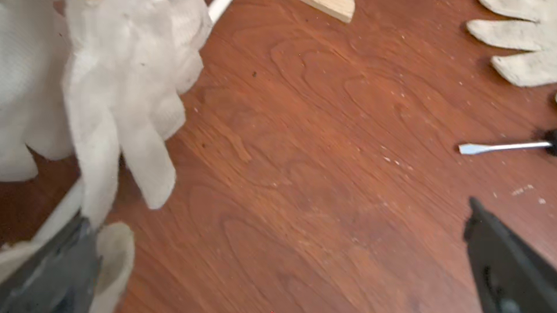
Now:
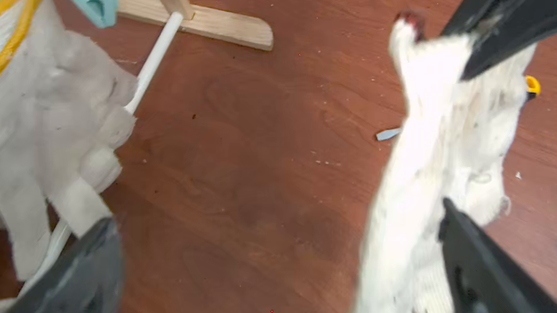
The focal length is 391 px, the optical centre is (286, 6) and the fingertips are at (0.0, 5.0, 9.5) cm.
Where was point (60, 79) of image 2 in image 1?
[159, 5]
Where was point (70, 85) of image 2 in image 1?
[166, 16]
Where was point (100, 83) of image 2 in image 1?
[190, 20]
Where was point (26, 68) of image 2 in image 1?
out of view
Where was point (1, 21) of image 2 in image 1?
out of view
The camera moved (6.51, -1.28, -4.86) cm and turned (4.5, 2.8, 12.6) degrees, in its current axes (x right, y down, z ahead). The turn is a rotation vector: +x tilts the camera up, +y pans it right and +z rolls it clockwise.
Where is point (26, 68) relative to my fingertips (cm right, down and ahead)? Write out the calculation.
Match in image 1: out of view, so can't triangulate
Depth by eye ≈ 23.4 cm
Right of the camera ≈ -15.5 cm
Down from the camera ≈ 3.4 cm
From the fingertips = (right, down, depth) - fingertips = (-15.5, 3.4, 23.4) - (0.0, 5.0, 9.5) = (-15.5, -1.6, 13.9) cm
Would closing now pinch that exact spot? no
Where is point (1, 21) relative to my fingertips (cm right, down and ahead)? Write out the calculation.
Match in image 1: out of view, so can't triangulate
Depth by eye ≈ 21.5 cm
Right of the camera = (x - centre x) * depth / focal length = (1 - 286) * 21.5 / 391 = -15.7 cm
Down from the camera = (y - centre y) * depth / focal length = (21 - 6) * 21.5 / 391 = 0.8 cm
From the fingertips = (right, down, depth) - fingertips = (-15.7, 0.8, 21.5) - (0.0, 5.0, 9.5) = (-15.7, -4.2, 12.0) cm
Would closing now pinch that exact spot? no
